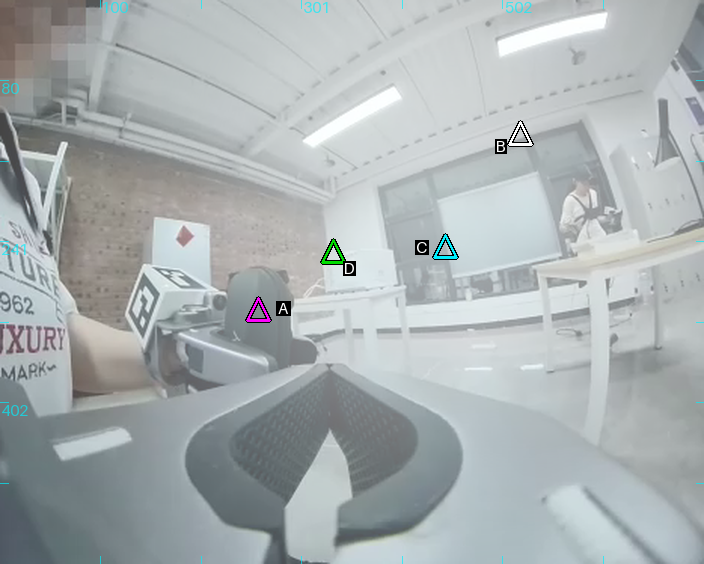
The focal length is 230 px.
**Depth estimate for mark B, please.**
2.53 meters.

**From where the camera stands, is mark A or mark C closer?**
Mark A.

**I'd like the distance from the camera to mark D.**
4.26 meters.

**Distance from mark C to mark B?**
2.08 meters.

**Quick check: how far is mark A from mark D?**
4.14 meters.

